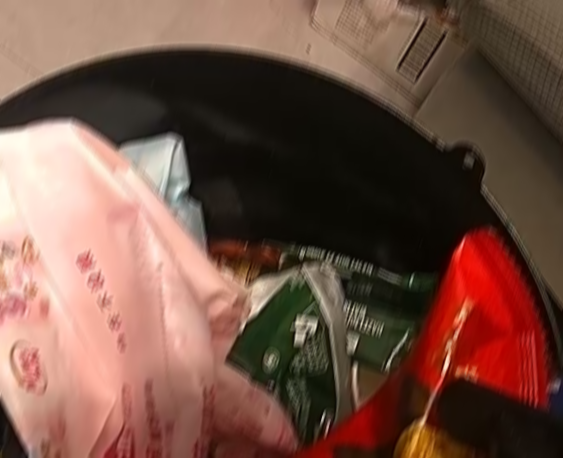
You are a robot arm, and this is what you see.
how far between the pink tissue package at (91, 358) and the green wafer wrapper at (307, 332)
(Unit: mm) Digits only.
135
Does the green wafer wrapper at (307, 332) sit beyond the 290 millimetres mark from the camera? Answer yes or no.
no
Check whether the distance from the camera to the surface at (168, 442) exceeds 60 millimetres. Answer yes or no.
yes
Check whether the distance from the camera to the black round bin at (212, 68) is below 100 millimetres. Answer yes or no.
no
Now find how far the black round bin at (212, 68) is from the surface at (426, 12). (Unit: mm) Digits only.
718
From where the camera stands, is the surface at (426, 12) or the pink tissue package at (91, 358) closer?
pink tissue package at (91, 358)
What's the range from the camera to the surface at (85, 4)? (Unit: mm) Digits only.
772
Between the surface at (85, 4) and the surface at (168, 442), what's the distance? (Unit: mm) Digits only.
836
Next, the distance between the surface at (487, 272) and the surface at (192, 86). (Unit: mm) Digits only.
121
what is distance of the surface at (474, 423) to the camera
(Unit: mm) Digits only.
111
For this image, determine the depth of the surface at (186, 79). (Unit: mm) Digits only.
187
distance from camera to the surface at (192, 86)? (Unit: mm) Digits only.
191
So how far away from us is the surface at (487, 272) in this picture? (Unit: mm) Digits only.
126
